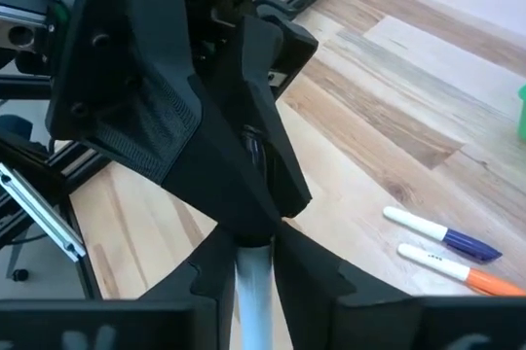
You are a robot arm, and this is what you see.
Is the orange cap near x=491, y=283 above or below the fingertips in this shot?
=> Below.
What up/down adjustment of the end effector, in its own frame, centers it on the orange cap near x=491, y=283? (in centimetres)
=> 10.4 cm down.
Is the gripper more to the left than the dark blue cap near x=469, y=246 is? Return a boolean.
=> True
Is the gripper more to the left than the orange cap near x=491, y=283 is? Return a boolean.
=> True
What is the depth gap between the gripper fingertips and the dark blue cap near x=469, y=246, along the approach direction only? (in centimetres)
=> About 12.2 cm.
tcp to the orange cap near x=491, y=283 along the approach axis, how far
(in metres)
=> About 0.100 m.
